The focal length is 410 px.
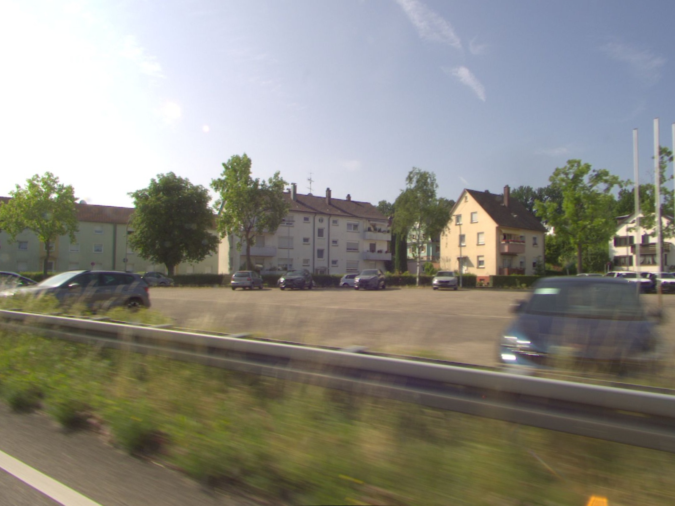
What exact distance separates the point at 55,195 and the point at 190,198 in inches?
520

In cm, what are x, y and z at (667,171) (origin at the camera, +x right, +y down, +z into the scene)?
(3057, -726, 3801)

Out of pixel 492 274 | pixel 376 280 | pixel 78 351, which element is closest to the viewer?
pixel 78 351

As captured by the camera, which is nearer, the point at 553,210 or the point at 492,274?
the point at 553,210

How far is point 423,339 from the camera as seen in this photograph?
991 centimetres

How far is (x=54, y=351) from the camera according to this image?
5.39 metres

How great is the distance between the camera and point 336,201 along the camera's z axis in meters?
61.4

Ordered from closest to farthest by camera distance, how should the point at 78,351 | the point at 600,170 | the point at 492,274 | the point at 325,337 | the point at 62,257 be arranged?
the point at 78,351 → the point at 325,337 → the point at 600,170 → the point at 492,274 → the point at 62,257

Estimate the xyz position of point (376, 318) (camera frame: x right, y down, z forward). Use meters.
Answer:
(1.33, 2.11, 13.86)

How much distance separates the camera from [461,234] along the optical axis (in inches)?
2119

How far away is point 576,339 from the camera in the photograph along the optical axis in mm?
4525

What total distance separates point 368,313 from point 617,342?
11.1m

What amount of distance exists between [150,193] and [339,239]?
23.9 m

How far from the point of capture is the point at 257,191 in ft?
124

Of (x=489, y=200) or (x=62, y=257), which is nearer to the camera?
(x=489, y=200)

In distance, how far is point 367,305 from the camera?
60.1 feet

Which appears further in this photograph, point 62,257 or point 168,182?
point 62,257

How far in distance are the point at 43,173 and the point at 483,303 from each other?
41135mm

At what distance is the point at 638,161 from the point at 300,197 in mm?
43173

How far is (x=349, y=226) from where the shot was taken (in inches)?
2272

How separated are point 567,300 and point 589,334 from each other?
2138mm

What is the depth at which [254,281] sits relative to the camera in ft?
106

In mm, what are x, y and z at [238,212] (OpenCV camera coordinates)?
(-8272, -3227, 34770)
